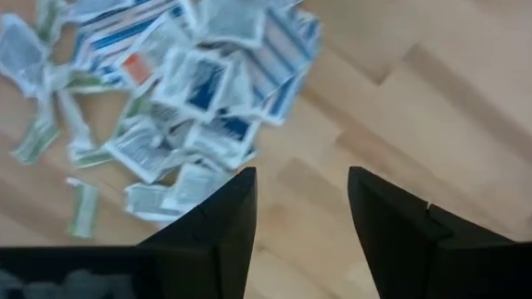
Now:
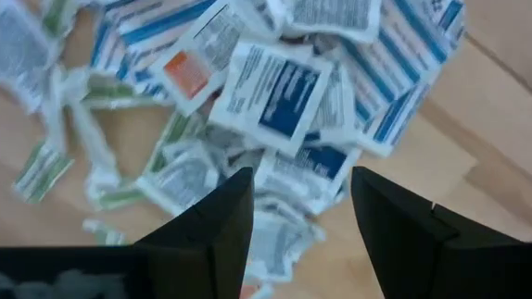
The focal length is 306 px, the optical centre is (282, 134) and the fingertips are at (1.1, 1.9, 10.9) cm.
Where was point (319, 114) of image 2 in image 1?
[228, 95]
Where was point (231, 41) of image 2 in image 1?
[165, 47]
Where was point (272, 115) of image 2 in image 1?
[195, 96]
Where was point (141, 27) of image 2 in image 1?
[106, 37]
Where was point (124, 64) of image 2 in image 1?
[94, 62]
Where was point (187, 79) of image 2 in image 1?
[138, 72]
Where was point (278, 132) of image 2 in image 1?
[201, 108]
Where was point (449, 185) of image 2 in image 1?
[324, 148]
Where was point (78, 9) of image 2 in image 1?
[62, 25]
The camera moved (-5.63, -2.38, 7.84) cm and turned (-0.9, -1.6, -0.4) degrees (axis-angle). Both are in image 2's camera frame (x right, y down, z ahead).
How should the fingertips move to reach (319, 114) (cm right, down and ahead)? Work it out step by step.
In image 1: (228, 95)
Lens distortion: small
Without the rotation = (228, 95) rotated by (0.9, 1.6, 0.4) degrees = (237, 90)
Disparity in x = 237 - 319 = -82 px
Pixels from centre = 237 - 282 = -45 px
Depth = (focal length * move right - pixels from centre * move ahead) / disparity = (306 * (-5.63) - (-45) * 7.84) / (-82) = (-1722.78 - (-352.8)) / (-82) = -1369.98 / (-82) = 16.7 cm
Right of the camera = (x - centre x) * depth / focal length = (319 - 282) * 16.7 / 306 = 2.0 cm
Down from the camera = (y - centre y) * depth / focal length = (114 - 134) * 16.7 / 306 = -1.1 cm
Offset = (right, down, depth) - fingertips = (2.0, -1.1, 16.7) - (1.1, 1.9, 10.9) = (0.9, -3.0, 5.8) cm
Would the fingertips close on that exact spot? no
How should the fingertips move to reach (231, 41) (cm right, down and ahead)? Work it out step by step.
In image 1: (165, 47)
Lens distortion: small
Without the rotation = (165, 47) rotated by (0.9, 1.6, 0.4) degrees = (175, 42)
Disparity in x = 175 - 231 = -56 px
Pixels from centre = 175 - 282 = -107 px
Depth = (focal length * move right - pixels from centre * move ahead) / disparity = (306 * (-5.63) - (-107) * 7.84) / (-56) = (-1722.78 - (-838.88)) / (-56) = -883.9 / (-56) = 15.8 cm
Right of the camera = (x - centre x) * depth / focal length = (231 - 282) * 15.8 / 306 = -2.6 cm
Down from the camera = (y - centre y) * depth / focal length = (41 - 134) * 15.8 / 306 = -4.8 cm
Offset = (right, down, depth) - fingertips = (-2.6, -4.8, 15.8) - (1.1, 1.9, 10.9) = (-3.7, -6.7, 4.9) cm
Would the fingertips close on that exact spot? no
